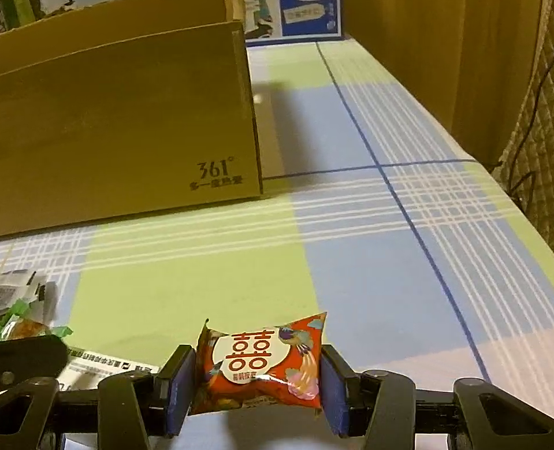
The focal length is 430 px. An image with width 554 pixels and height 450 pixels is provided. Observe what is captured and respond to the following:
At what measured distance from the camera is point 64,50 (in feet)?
1.335

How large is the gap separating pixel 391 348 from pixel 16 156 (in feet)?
0.884

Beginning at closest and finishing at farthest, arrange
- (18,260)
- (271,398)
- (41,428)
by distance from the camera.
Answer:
(41,428)
(271,398)
(18,260)

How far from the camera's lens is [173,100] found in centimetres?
25.6

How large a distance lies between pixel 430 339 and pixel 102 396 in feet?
0.580

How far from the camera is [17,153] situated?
0.258m

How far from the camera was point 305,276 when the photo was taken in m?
0.255

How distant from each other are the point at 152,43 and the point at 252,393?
0.201 metres

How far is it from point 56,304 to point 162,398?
193mm

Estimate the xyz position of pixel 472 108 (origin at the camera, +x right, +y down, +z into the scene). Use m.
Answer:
(0.422, -0.254, 0.844)

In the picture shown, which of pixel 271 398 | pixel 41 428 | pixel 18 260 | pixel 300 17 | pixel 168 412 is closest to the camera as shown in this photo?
pixel 41 428

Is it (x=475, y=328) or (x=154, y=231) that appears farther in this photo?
(x=154, y=231)

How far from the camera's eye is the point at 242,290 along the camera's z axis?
0.817ft

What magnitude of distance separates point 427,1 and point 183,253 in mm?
684

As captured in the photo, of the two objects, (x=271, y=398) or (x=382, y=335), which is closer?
(x=271, y=398)

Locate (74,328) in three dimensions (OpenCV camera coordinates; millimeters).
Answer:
(-120, 61, 232)

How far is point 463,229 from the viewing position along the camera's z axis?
0.276 m

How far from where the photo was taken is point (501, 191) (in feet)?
1.012

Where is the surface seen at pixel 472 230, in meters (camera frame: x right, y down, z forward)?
(0.133, 0.003, 0.274)

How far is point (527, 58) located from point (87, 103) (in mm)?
901

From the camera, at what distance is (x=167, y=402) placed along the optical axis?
0.302ft

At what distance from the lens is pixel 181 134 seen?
27.3cm

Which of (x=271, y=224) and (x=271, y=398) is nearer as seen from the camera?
(x=271, y=398)
